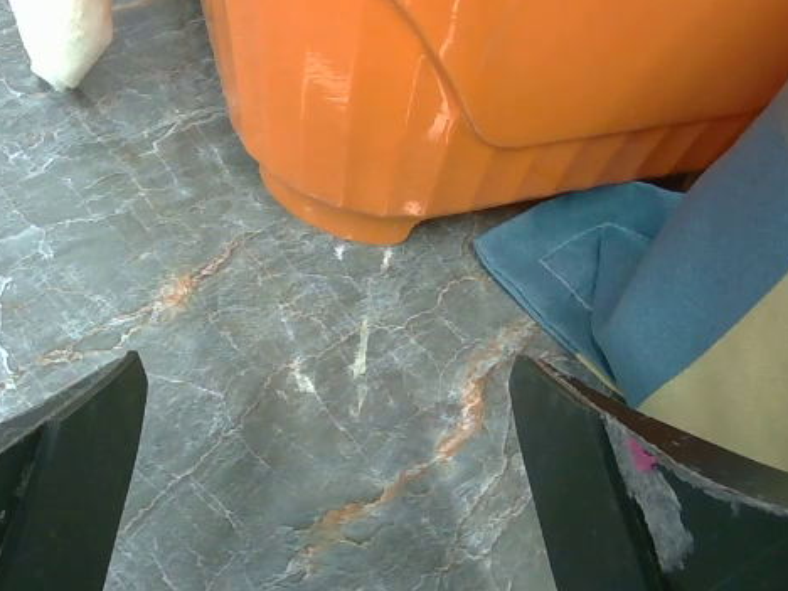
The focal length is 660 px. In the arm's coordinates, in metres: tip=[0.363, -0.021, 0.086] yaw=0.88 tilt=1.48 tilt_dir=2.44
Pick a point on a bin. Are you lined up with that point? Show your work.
Bin: pixel (507, 27)
Going straight down, the gripper lands at: (314, 480)
Gap right in the image ~ 0.042 m
Gap up in the image ~ 0.073 m
Image right, in the arm's axes = (cos(yaw), sin(yaw)) = (cos(0.88), sin(0.88)) = (0.637, 0.771)
Image up, in the arm's axes = (-sin(yaw), cos(yaw)) = (-0.771, 0.637)
Move = gap right * image right + gap up * image up = 0.042 * (0.637, 0.771) + 0.073 * (-0.771, 0.637) = (-0.030, 0.079) m
New position = tip + move = (0.363, -0.021) + (-0.030, 0.079) = (0.333, 0.058) m
Length of the move = sqrt((-0.030)**2 + 0.079**2) = 0.085 m
Lined up (within 0.02 m)? 0.085 >= 0.02, so no
